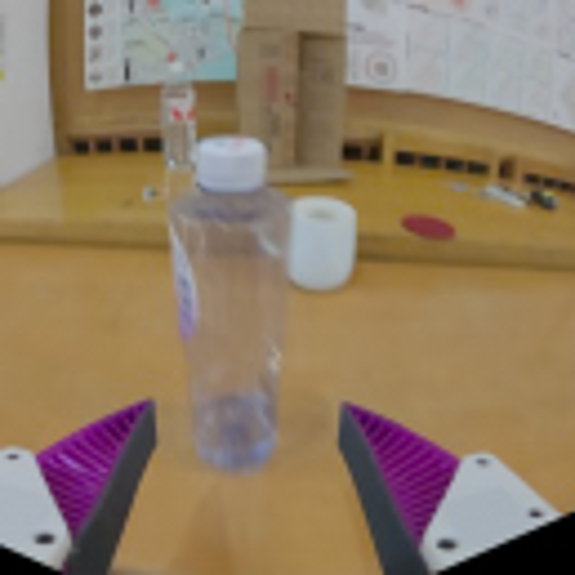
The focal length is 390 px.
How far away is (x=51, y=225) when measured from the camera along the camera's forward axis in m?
0.539

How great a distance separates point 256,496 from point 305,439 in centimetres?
6.9

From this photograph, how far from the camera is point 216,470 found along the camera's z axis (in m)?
0.274

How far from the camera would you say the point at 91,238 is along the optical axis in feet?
1.812

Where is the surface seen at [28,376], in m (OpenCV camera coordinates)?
(-0.256, 0.095, 0.322)

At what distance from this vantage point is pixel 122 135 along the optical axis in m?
0.946

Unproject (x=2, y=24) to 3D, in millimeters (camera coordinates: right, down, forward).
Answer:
(-621, -579, 527)

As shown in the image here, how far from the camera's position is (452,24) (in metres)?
0.774

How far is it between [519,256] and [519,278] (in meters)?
0.046

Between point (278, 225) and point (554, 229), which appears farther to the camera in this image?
point (554, 229)

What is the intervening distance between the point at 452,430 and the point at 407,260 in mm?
316

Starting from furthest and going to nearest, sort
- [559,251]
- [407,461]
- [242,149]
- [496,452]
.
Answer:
[559,251], [496,452], [242,149], [407,461]

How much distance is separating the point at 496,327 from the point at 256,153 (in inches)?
16.42

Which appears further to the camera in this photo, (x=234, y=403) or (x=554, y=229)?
(x=554, y=229)

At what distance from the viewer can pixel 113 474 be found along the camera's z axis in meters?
0.096

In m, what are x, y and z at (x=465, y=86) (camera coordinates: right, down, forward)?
(0.493, -0.521, 0.862)

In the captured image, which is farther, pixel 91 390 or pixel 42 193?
pixel 42 193

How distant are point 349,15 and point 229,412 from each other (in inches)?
36.84

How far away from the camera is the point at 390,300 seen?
1.622 feet

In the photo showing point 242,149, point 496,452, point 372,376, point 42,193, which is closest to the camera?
point 242,149

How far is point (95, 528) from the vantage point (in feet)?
0.251

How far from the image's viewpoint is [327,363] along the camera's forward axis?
39.1 centimetres

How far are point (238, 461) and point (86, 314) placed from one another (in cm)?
27.2
